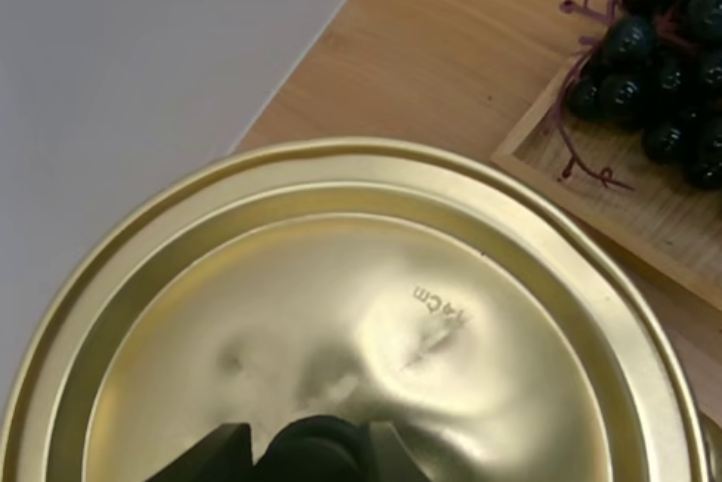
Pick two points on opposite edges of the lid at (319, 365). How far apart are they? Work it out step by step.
Real size ≈ 15.6 cm
Edge pixels: (44, 321), (697, 427)
Size in pixels = sqrt((697 - 44)^2 + (427 - 321)^2) = 662 px
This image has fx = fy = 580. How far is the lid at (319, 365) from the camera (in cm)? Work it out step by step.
Distance from the camera = focal length * real size / size in pixels = 580 * 15.6 / 662 = 13.7 cm
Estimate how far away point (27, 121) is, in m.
0.253
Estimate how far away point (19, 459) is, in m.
0.143
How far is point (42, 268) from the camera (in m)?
0.307
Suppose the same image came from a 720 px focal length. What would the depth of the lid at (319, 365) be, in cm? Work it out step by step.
Distance from the camera = focal length * real size / size in pixels = 720 * 15.6 / 662 = 17.0 cm
